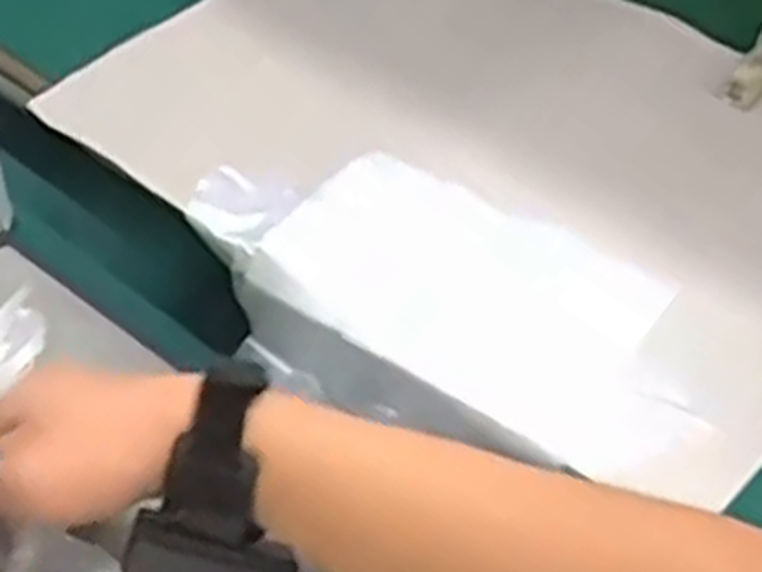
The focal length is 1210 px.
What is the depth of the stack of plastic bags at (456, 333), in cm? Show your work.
Edge pixels: (187, 220), (712, 431)
True size: about 31.1 cm
Size in pixels = sqrt((712 - 187)^2 + (431 - 220)^2) = 566 px
Depth = focal length * true size / size in pixels = 1210 * 31.1 / 566 = 66.5 cm
